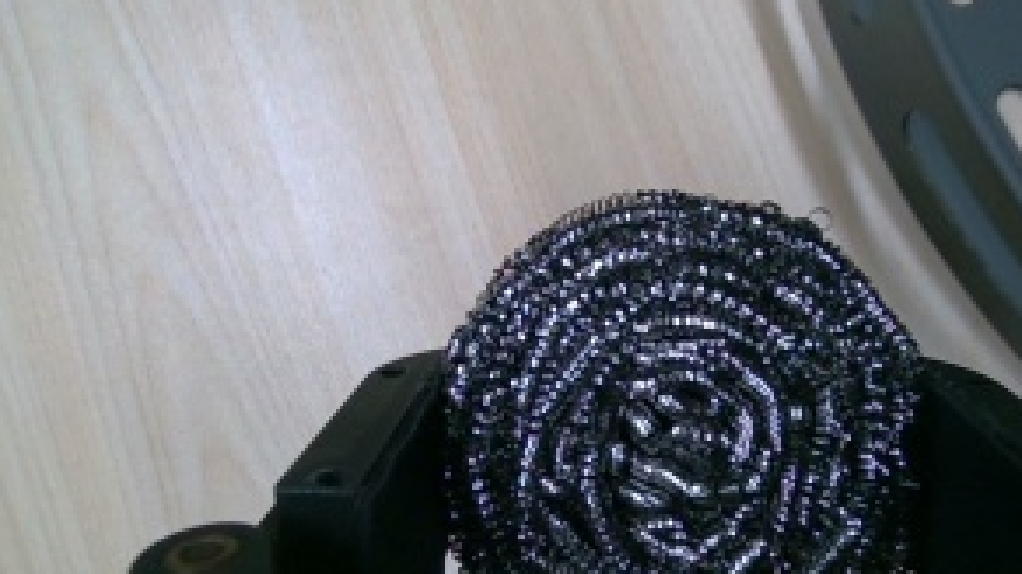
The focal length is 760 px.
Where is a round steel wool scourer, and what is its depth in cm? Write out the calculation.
Location: (684, 355)
Edges: (448, 437), (902, 450)
Span in the image = √((902 − 448)² + (450 − 437)²) = 454 px
Actual span ≈ 4.5 cm
Distance = focal length × actual span ÷ span in the image = 760 × 4.5 ÷ 454 = 7.5 cm
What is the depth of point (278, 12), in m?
0.173
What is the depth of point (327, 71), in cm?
17.3
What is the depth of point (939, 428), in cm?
7.6
